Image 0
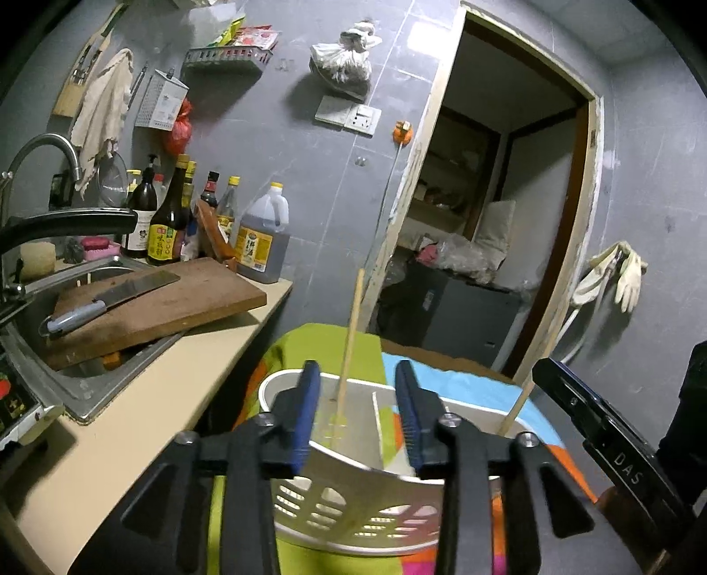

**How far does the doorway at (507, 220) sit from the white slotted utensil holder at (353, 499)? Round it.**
175cm

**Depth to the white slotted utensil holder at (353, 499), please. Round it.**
11cm

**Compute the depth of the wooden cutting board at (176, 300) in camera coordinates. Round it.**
35cm

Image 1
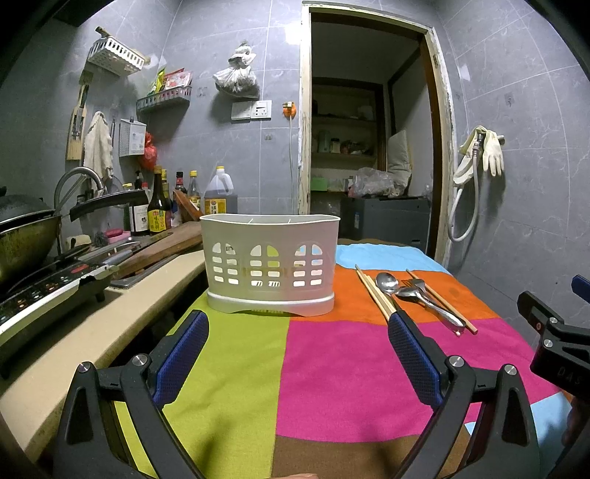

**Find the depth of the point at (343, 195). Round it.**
208cm

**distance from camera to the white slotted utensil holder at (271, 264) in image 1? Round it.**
27cm

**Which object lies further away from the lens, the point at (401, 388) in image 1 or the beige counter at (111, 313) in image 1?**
the beige counter at (111, 313) in image 1

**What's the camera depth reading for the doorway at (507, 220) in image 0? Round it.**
146cm

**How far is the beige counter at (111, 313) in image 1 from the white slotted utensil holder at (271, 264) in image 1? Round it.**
25cm

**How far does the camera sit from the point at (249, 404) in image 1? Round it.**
15cm

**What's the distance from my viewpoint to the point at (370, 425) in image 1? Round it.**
13cm

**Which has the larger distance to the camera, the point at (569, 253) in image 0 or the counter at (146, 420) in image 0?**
the point at (569, 253) in image 0

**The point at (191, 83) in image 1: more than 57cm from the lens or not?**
yes

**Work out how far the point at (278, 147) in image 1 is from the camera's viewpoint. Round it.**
86cm

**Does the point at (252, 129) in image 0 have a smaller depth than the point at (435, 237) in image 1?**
yes

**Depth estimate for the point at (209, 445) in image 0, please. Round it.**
7cm

